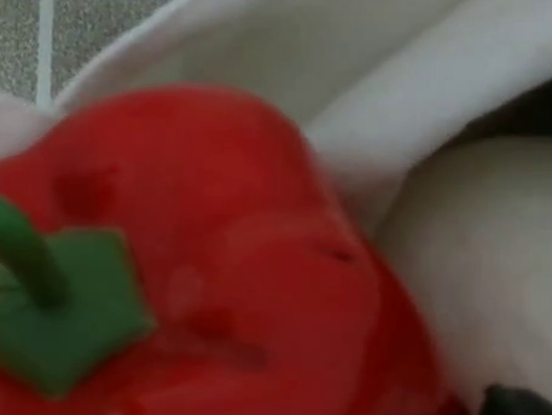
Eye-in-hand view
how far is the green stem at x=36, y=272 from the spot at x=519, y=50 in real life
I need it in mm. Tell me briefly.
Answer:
Estimated: 67 millimeters.
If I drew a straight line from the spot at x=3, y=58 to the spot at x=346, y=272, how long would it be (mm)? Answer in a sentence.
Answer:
I get 124 millimeters.
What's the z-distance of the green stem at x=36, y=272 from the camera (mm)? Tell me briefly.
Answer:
Somewhere near 93 millimeters.
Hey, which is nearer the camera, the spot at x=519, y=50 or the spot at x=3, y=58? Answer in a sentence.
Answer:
The closer one is the spot at x=519, y=50.
